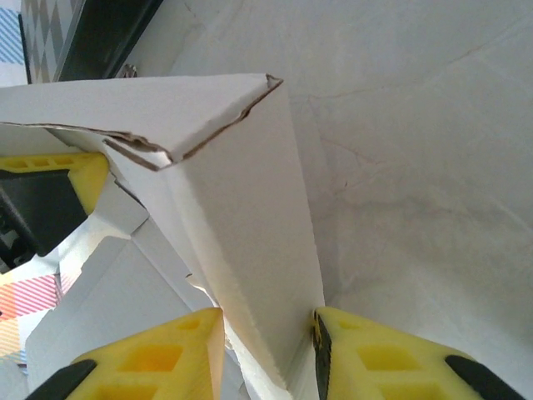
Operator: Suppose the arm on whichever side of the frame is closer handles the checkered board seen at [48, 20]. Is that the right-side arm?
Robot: no
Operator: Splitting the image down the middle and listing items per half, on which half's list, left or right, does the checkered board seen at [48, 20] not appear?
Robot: right
